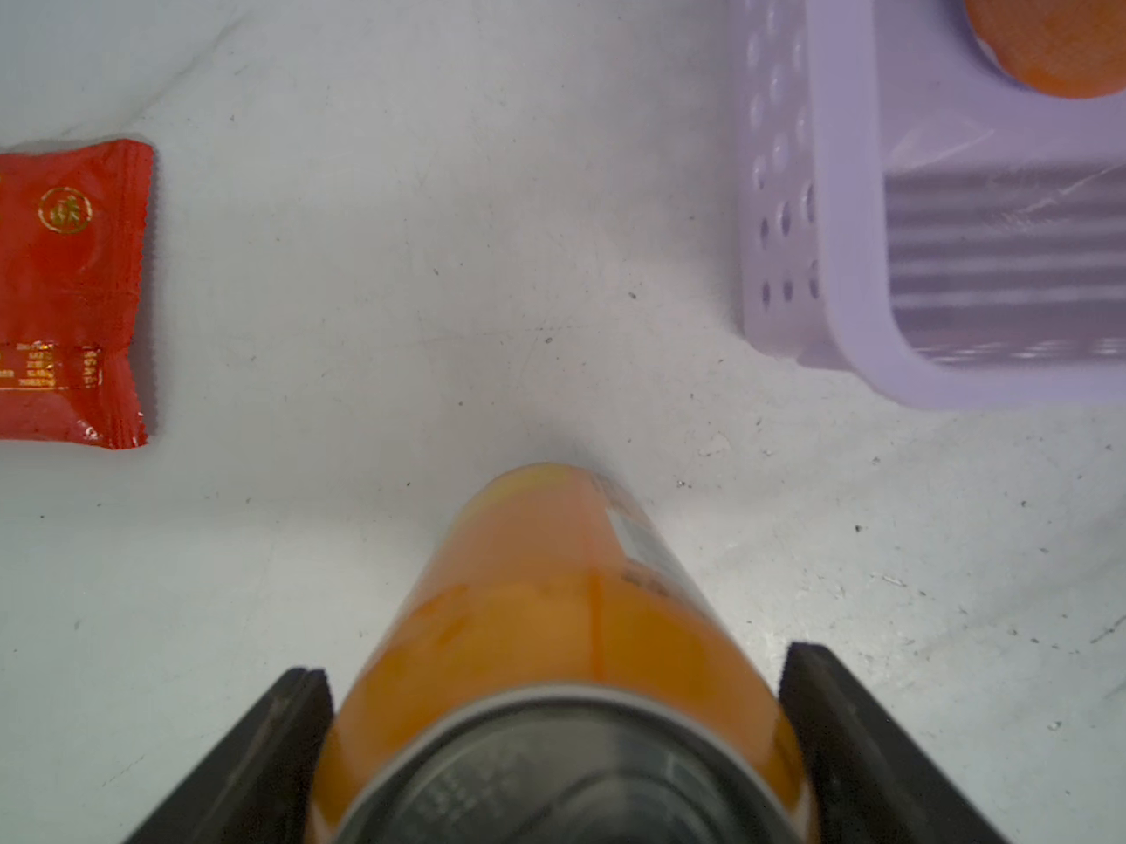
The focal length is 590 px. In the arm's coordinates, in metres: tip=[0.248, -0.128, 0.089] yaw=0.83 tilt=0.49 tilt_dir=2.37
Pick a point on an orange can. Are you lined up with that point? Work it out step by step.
Orange can: at (559, 729)
Spot straight below the gripper: (522, 686)
Offset right in the picture ≈ 0.003 m
Offset up in the picture ≈ 0.012 m, after correcting for the viewing angle (in raw pixels, the point is below the landing spot)
Picture right, in the arm's axes = (cos(yaw), sin(yaw)) = (cos(0.83), sin(0.83)) = (0.675, 0.738)
Picture up, in the arm's axes = (-sin(yaw), cos(yaw)) = (-0.738, 0.675)
Move = offset right * picture right + offset up * picture up = 0.003 * (0.675, 0.738) + 0.012 * (-0.738, 0.675) = (-0.007, 0.010) m
Target = tip + move = (0.248, -0.128) + (-0.007, 0.010) = (0.241, -0.118) m
Length of the move = sqrt((-0.007)^2 + 0.010^2) = 0.012 m
Lined up (within 0.02 m)? 0.012 < 0.02, so yes
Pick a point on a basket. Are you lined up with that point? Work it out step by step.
Basket: at (1002, 245)
Spot straight below the gripper: (522, 686)
Offset right in the picture ≈ 0.138 m
Offset up in the picture ≈ 0.080 m
Picture right, in the arm's axes = (cos(yaw), sin(yaw)) = (cos(0.83), sin(0.83)) = (0.675, 0.738)
Picture up, in the arm's axes = (-sin(yaw), cos(yaw)) = (-0.738, 0.675)
Move = offset right * picture right + offset up * picture up = 0.138 * (0.675, 0.738) + 0.080 * (-0.738, 0.675) = (0.034, 0.156) m
Target = tip + move = (0.248, -0.128) + (0.034, 0.156) = (0.282, 0.028) m
Length of the move = sqrt(0.034^2 + 0.156^2) = 0.160 m
Lined up (within 0.02 m)? 0.160 >= 0.02, so no
